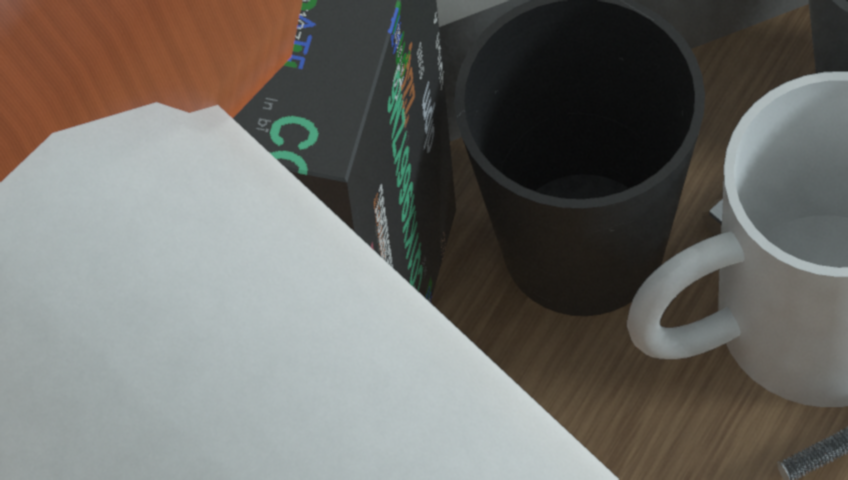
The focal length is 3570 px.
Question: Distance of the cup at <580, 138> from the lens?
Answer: Approx. 117.6 centimeters

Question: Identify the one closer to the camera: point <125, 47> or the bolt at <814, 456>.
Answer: Point <125, 47>

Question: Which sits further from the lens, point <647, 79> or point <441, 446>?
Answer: Point <647, 79>

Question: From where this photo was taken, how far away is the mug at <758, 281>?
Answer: Approx. 109.7 centimeters

